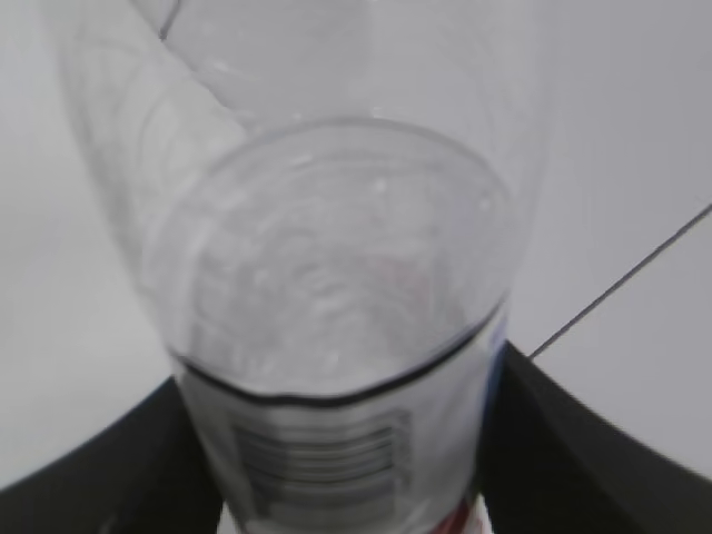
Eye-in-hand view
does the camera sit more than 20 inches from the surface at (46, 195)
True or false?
False
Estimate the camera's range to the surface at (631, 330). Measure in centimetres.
The surface at (631, 330) sits about 35.8 centimetres away.
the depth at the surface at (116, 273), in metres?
Its depth is about 0.267 metres.
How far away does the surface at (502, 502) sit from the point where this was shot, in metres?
About 0.095 metres from the camera.
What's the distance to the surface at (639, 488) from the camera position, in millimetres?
Maybe 64 millimetres.
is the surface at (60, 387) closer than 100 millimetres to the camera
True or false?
False
